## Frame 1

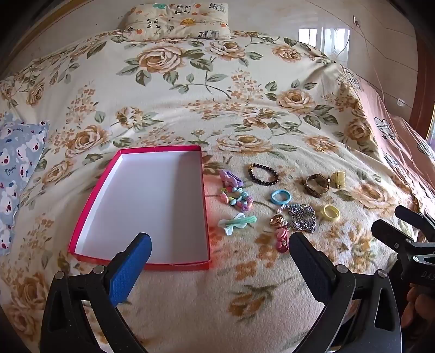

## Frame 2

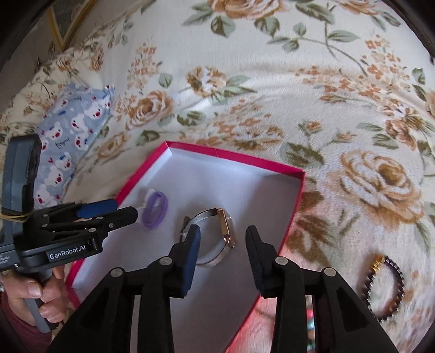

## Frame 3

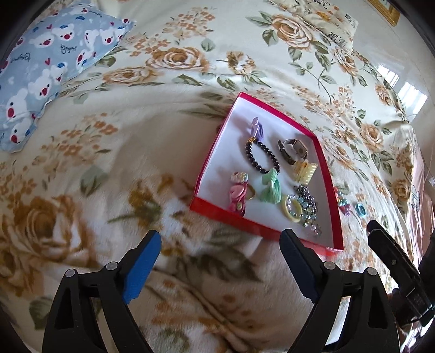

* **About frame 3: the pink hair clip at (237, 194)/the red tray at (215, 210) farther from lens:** the pink hair clip
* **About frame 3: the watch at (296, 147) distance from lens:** 304 millimeters
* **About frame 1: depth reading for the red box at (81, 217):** 201 millimeters
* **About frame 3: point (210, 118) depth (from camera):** 265 millimeters
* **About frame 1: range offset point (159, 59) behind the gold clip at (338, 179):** 132 millimeters
